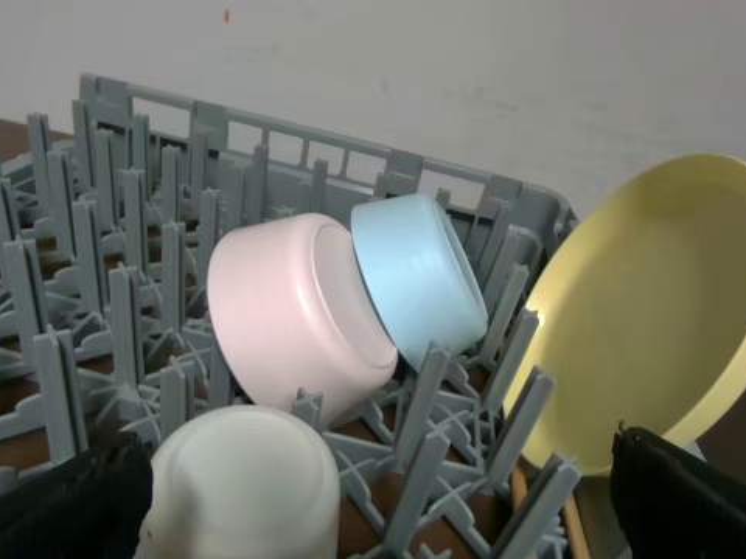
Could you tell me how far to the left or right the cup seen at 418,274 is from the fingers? 2.4 cm to the right
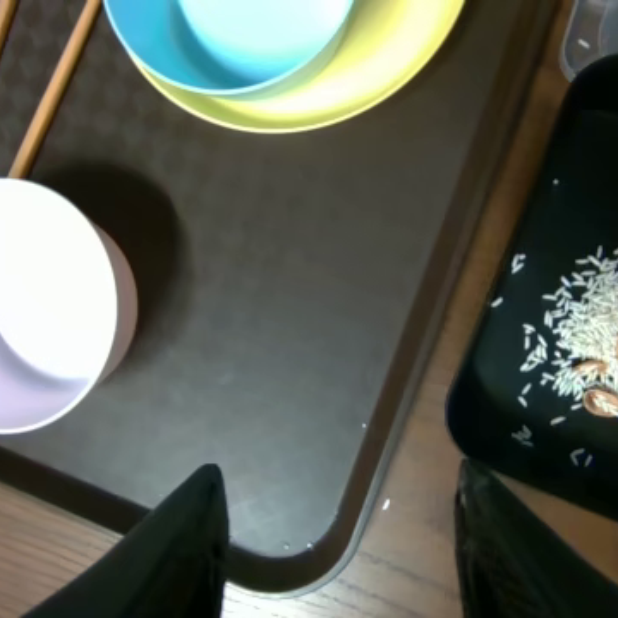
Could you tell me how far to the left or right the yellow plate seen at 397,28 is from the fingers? 3.2 cm to the right
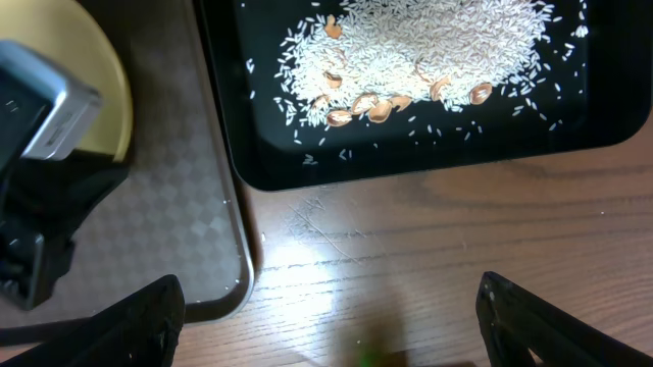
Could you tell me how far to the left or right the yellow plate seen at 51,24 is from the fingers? 21.0 cm to the left
